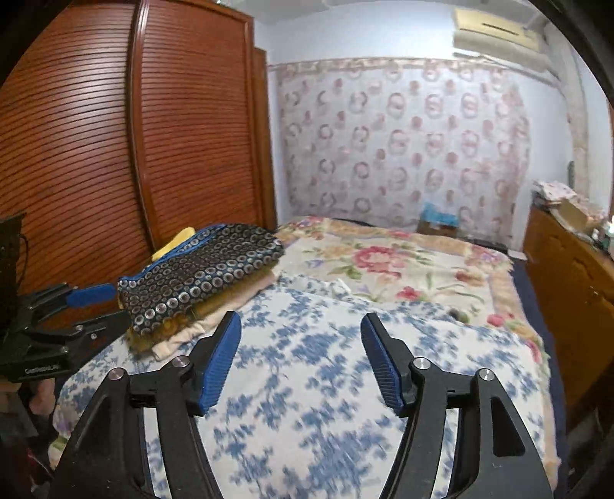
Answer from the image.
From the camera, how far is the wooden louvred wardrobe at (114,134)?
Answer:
56.9 centimeters
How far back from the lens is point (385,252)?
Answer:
115.7 centimeters
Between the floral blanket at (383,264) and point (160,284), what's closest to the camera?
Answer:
point (160,284)
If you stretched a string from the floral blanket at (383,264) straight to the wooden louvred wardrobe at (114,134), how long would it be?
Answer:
125.5 centimeters
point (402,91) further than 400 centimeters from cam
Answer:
no
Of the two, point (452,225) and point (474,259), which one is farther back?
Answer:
point (452,225)
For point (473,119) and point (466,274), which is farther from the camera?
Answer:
point (473,119)
